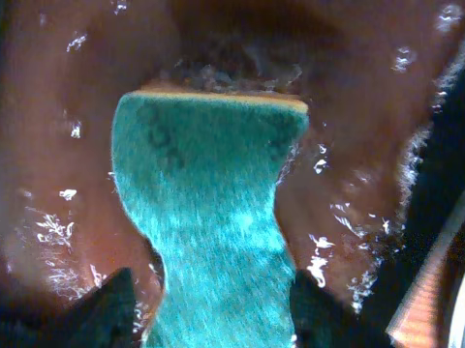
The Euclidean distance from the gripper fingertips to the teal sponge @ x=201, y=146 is 4.2cm.
